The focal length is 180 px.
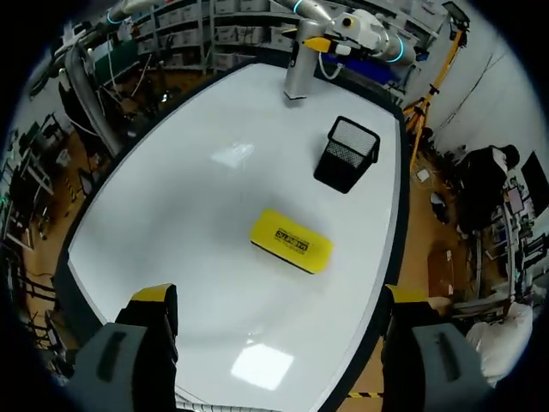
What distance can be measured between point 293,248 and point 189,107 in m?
0.44

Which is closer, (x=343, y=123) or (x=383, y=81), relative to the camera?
(x=343, y=123)

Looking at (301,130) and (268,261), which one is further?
(301,130)

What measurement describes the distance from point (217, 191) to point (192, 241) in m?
0.09

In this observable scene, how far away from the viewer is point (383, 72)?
1.09m

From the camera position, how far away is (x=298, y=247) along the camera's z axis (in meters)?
0.23

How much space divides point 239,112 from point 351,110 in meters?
0.32

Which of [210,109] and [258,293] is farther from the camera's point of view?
[210,109]

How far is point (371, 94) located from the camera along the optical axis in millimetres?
526

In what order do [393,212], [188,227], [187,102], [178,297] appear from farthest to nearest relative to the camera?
[187,102], [393,212], [188,227], [178,297]

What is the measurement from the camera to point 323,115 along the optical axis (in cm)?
40.7

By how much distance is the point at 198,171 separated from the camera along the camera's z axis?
0.30m

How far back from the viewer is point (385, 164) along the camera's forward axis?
1.180 feet

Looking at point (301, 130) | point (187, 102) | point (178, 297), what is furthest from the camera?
point (187, 102)

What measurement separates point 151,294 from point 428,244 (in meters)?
1.78

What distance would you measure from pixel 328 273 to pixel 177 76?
3.22 m

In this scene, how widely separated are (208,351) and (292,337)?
0.393 ft

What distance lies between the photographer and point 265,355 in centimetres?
18.8

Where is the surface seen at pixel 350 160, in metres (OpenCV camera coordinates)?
(0.104, -0.072, 0.243)

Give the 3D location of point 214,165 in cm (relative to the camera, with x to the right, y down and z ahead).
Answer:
(-11.6, -8.1, 30.8)

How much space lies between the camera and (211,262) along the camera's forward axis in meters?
0.24

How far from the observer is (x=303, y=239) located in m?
0.24

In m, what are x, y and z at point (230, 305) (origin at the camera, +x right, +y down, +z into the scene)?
(-0.066, 0.130, 0.215)
